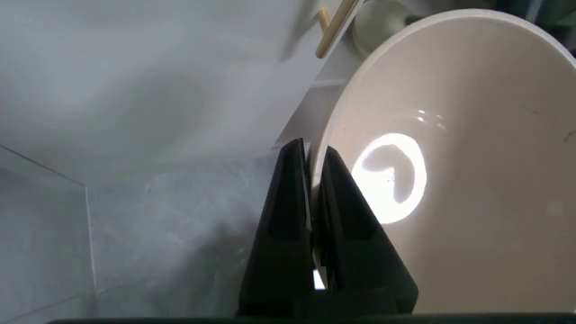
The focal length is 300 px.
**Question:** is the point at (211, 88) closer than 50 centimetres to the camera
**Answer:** Yes.

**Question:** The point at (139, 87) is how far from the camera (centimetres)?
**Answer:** 29.3 centimetres.

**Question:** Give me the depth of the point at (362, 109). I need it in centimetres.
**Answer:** 14.1 centimetres.

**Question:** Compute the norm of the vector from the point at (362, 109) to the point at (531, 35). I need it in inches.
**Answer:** 2.9 inches.

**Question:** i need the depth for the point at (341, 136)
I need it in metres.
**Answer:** 0.144 metres.

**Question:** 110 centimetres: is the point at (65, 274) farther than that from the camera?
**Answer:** No.

